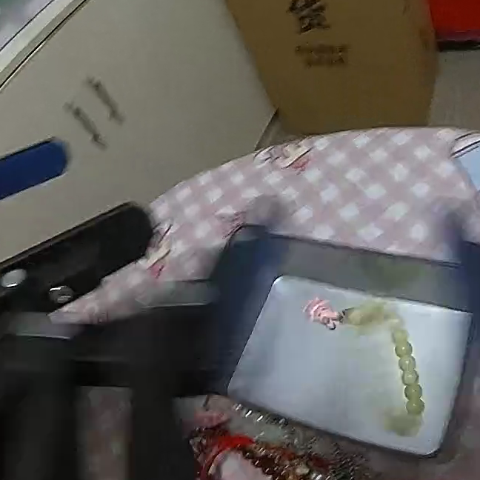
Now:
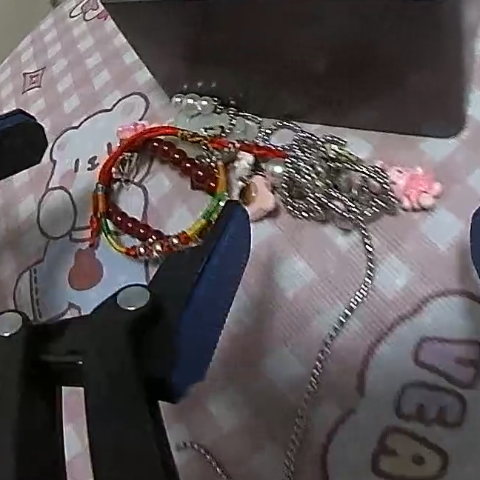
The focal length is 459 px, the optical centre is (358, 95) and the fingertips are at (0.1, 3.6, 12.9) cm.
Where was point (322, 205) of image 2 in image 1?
out of view
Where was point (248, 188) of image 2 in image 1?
out of view
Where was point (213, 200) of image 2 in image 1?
out of view
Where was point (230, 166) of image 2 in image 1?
[285, 476]
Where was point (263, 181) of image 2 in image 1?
out of view
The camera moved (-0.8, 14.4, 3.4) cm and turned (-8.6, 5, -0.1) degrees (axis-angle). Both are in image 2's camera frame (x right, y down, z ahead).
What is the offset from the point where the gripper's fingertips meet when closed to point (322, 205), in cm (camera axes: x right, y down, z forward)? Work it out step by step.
In image 1: out of view, so can't triangulate
Estimated depth ≈ 15.6 cm
Right of the camera = (x - centre x) * depth / focal length = (322 - 358) * 15.6 / 459 = -1.2 cm
Down from the camera = (y - centre y) * depth / focal length = (205 - 95) * 15.6 / 459 = 3.7 cm
Offset = (right, down, depth) - fingertips = (-1.2, 3.7, 15.6) - (0.1, 3.6, 12.9) = (-1.3, 0.1, 2.7) cm
Between the fingers? no
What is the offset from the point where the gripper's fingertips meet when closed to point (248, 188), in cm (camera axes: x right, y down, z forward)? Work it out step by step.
In image 1: out of view, so can't triangulate
Estimated depth ≈ 16.3 cm
Right of the camera = (x - centre x) * depth / focal length = (248 - 358) * 16.3 / 459 = -3.9 cm
Down from the camera = (y - centre y) * depth / focal length = (188 - 95) * 16.3 / 459 = 3.3 cm
Offset = (right, down, depth) - fingertips = (-3.9, 3.3, 16.3) - (0.1, 3.6, 12.9) = (-4.0, -0.3, 3.4) cm
Between the fingers? no
